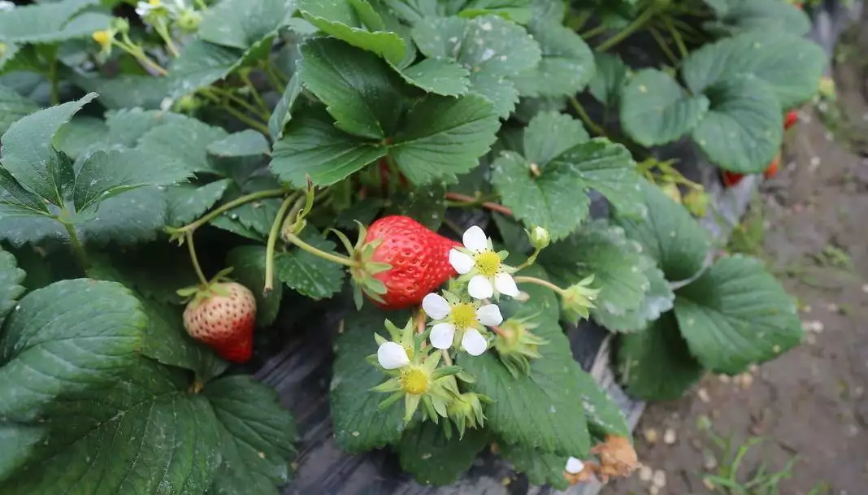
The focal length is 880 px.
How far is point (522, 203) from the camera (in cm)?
34.5
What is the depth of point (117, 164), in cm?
30.3
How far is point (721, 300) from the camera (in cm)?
43.8
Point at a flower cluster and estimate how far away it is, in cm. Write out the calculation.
Pixel: (466, 332)
Edges: (384, 406), (549, 238)
Size in pixels = sqrt((549 - 384)^2 + (406 - 238)^2) = 235 px
Actual size ≈ 7.5 cm
Distance from the camera = focal length * actual size / size in pixels = 880 * 7.5 / 235 = 28.1 cm
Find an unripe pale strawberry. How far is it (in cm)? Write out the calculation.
Pixel: (223, 319)
Edges: (206, 288), (245, 360)
Size in pixels = sqrt((245 - 206)^2 + (360 - 288)^2) = 82 px
Actual size ≈ 3.1 cm
Distance from the camera = focal length * actual size / size in pixels = 880 * 3.1 / 82 = 33.3 cm
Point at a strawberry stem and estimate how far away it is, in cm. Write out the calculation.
Pixel: (229, 207)
Edges: (173, 231), (284, 189)
Size in pixels = sqrt((284 - 173)^2 + (231 - 189)^2) = 119 px
Actual size ≈ 4.6 cm
Distance from the camera = focal length * actual size / size in pixels = 880 * 4.6 / 119 = 34.0 cm
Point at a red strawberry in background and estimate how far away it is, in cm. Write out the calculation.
Pixel: (408, 259)
Edges: (391, 216), (421, 302)
Size in pixels = sqrt((421 - 391)^2 + (302 - 216)^2) = 91 px
Actual size ≈ 3.1 cm
Distance from the camera = focal length * actual size / size in pixels = 880 * 3.1 / 91 = 30.0 cm
